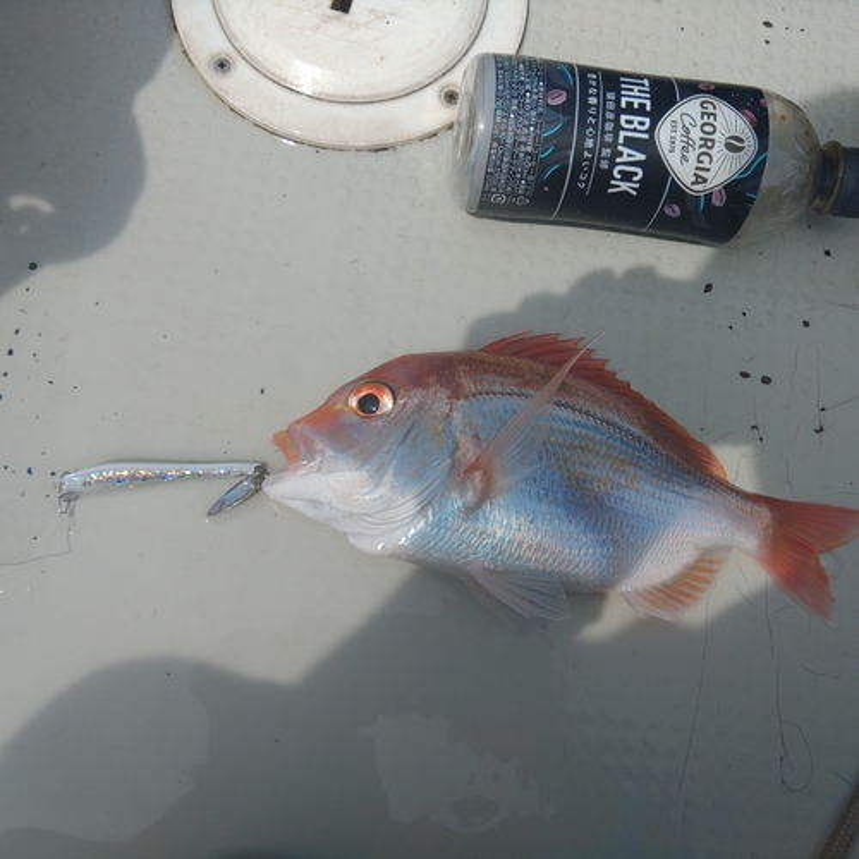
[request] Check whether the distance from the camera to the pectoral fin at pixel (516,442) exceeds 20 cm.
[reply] Yes
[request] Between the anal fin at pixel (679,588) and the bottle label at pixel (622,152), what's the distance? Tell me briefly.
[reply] About 19.5 cm.
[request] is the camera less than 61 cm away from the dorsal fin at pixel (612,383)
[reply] Yes
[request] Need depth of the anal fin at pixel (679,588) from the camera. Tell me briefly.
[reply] The anal fin at pixel (679,588) sits about 44.8 cm away.
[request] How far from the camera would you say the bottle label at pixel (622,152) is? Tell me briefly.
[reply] Estimated at 44.2 cm.
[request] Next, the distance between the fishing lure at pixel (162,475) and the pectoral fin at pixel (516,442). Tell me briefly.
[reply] ~15.8 cm
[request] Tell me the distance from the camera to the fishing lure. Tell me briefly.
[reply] The depth is 44.0 cm.
